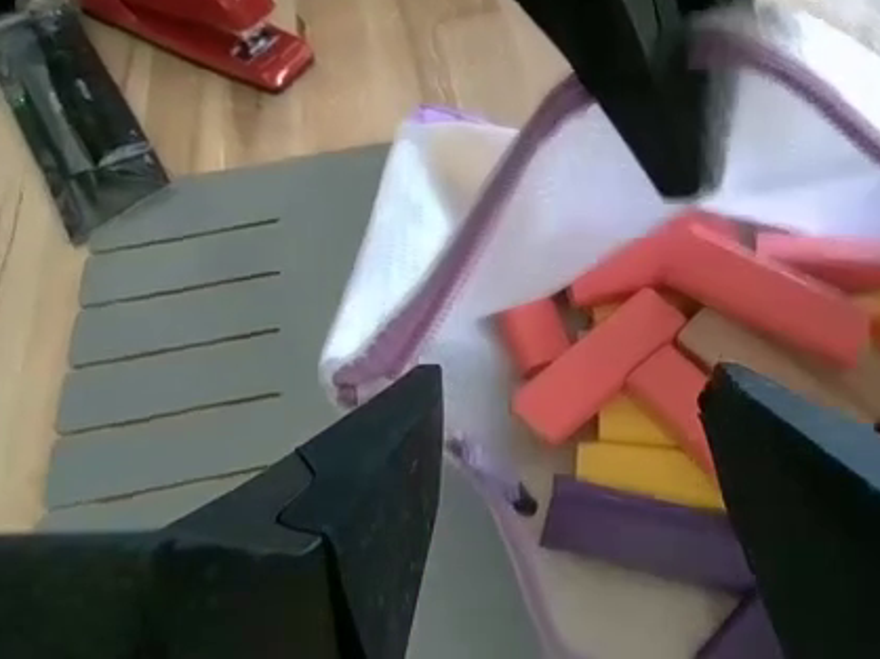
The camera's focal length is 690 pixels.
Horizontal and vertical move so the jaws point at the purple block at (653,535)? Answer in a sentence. Move 3.6 centimetres right and 11.2 centimetres down.
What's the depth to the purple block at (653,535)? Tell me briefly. Approximately 24.0 centimetres.
